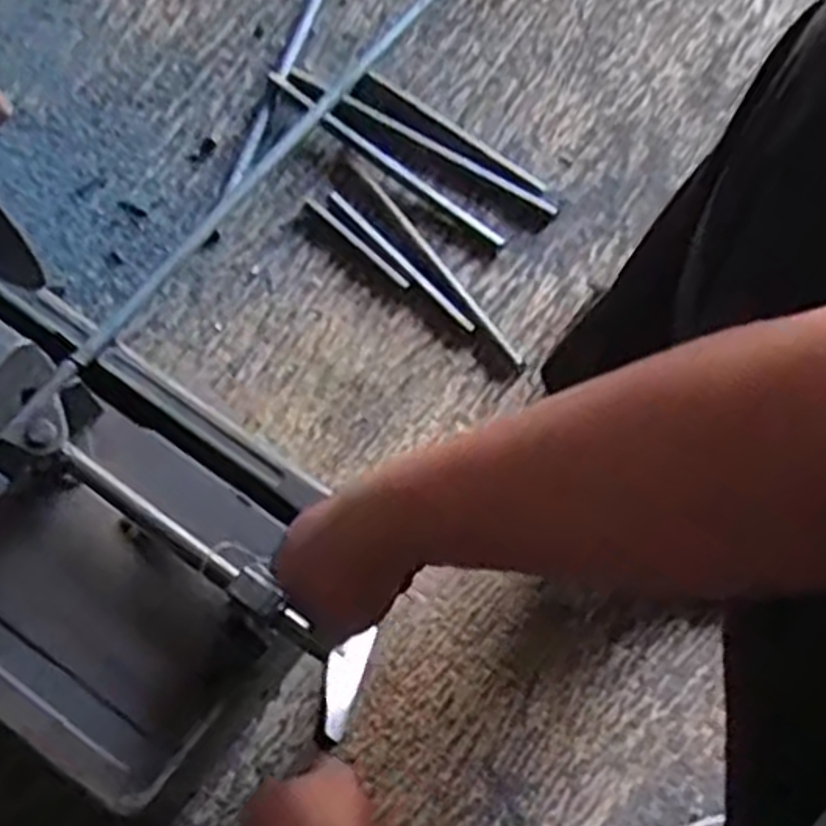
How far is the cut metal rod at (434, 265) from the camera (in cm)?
79.4
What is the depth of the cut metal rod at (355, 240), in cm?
79.5
